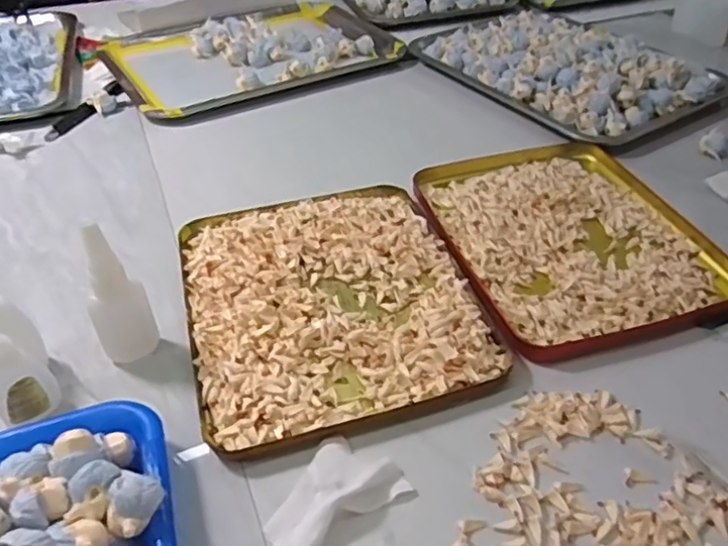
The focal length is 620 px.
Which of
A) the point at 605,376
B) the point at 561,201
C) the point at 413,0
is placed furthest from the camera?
the point at 413,0

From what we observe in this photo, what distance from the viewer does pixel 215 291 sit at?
18.32 inches

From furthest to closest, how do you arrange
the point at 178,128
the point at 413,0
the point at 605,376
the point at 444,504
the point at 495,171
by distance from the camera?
the point at 413,0, the point at 178,128, the point at 495,171, the point at 605,376, the point at 444,504

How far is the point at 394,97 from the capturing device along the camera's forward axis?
0.754 m

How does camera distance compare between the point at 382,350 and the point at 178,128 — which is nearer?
the point at 382,350

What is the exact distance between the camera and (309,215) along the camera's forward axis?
0.529 metres

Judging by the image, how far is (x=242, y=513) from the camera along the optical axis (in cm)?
35.0

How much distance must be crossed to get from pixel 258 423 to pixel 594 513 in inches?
7.78

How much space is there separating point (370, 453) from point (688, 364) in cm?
22.2

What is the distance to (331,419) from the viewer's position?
1.254 feet

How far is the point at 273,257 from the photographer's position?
1.644ft

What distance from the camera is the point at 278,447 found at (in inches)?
14.59

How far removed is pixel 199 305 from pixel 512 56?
1.665ft

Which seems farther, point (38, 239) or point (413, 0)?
point (413, 0)

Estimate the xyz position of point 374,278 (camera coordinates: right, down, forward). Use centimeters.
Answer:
(1.0, 0.4, 48.7)

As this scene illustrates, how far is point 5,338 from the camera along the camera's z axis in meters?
0.375

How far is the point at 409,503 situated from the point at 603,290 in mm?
222

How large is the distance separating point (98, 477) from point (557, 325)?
29.8 cm

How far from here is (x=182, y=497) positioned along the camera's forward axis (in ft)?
1.181

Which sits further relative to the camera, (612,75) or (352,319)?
(612,75)

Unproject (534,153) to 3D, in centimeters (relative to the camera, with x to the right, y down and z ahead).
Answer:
(17.5, -12.1, 61.9)

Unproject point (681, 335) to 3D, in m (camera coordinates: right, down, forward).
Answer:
(0.225, 0.044, 0.425)

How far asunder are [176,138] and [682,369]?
21.50 inches
